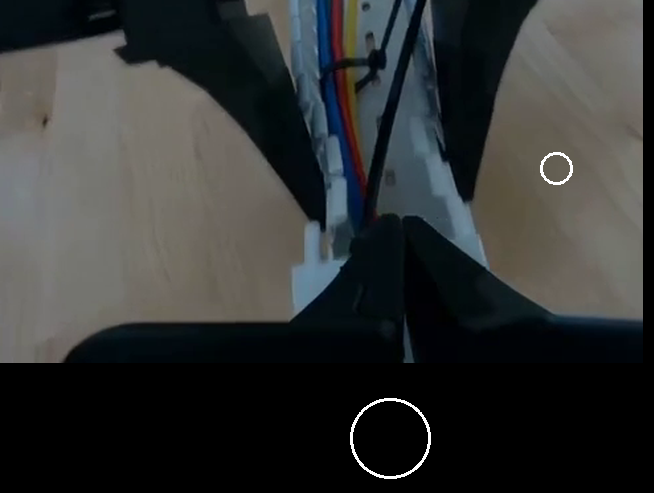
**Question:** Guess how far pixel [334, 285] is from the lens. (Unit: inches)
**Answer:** That's 2.8 inches.

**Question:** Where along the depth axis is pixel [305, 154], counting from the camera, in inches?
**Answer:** Maybe 5.2 inches.

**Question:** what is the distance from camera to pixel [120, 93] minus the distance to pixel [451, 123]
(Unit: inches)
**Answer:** It's 5.0 inches deeper.

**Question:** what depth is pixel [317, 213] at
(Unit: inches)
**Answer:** 5.4 inches from the camera.

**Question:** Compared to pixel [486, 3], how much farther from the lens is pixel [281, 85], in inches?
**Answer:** It's 0.9 inches farther away.

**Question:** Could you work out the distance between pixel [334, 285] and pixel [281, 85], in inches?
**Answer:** That's roughly 2.8 inches.

